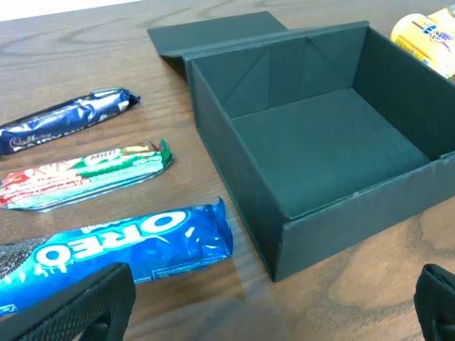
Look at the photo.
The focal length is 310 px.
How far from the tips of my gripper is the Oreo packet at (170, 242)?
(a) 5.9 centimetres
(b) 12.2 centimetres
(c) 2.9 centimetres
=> b
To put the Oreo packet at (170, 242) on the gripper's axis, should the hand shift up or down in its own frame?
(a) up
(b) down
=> b
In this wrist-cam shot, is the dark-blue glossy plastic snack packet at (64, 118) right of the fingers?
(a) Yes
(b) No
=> b
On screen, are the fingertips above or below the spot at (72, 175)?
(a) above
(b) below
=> b
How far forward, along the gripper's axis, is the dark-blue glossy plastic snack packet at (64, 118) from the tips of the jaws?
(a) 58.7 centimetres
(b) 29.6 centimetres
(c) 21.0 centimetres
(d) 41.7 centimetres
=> c
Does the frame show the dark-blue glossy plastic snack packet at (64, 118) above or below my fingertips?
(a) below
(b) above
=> b
